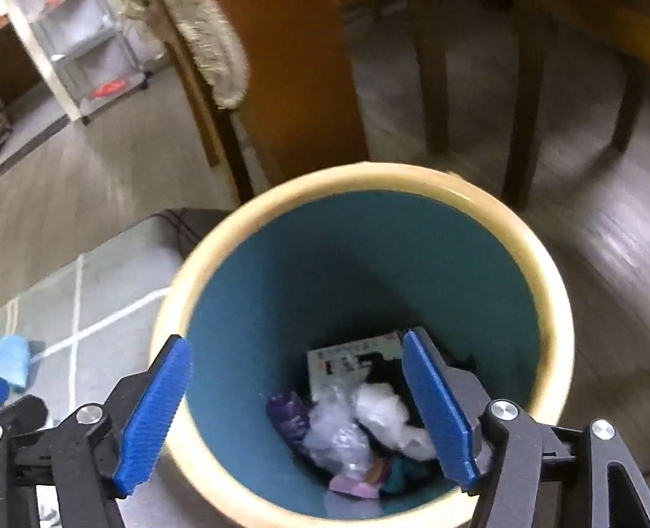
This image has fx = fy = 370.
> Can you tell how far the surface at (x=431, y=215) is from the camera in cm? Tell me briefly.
Close to 27.3 centimeters.
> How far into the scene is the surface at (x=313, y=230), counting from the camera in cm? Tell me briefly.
I'd estimate 31.0 centimeters.
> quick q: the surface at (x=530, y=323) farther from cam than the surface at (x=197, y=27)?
No
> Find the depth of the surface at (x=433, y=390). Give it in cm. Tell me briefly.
Estimated at 9.3 centimeters.
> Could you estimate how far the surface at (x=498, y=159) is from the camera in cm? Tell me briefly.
It's roughly 63.3 centimeters from the lens.
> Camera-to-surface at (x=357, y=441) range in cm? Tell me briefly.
Estimated at 29.9 centimeters.
